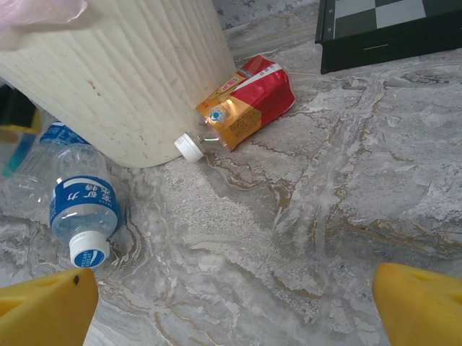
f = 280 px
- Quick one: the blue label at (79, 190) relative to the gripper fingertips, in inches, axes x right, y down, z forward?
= [-6.0, -0.7, 7.2]
